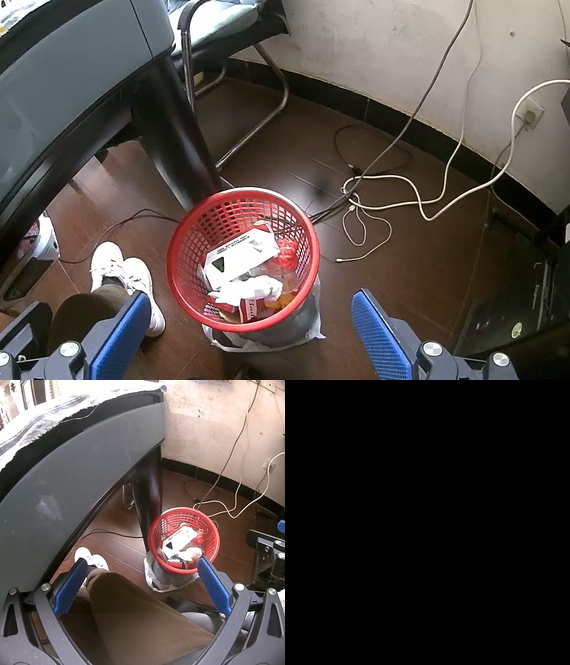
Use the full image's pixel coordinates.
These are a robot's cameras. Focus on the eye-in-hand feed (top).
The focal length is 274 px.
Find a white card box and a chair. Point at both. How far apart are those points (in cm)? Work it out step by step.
White card box: at (240, 256), depth ≈ 40.6 cm
Chair: at (225, 6), depth ≈ 64.8 cm
Offset across the image ≈ 71.2 cm
Depth offset = 64.8 − 40.6 = 24.2 cm
Distance = √(offset across the image² + depth offset²) = √(71.2² + 24.2²) = 75.2 cm
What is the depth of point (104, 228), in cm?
93.1
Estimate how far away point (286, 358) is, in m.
0.65
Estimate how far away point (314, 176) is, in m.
0.91
